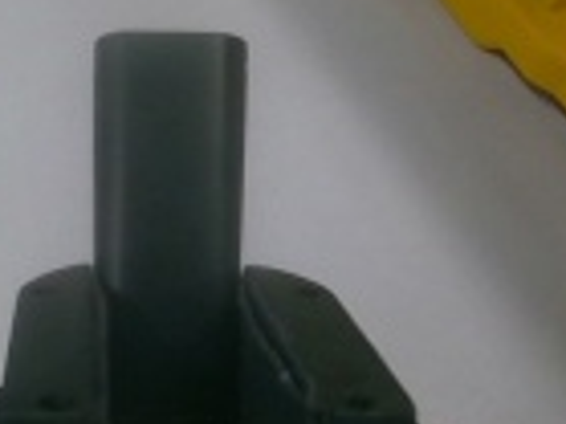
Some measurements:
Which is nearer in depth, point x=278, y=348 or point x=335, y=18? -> point x=278, y=348
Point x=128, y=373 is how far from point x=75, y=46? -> 233 millimeters
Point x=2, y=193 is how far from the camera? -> 264 millimeters
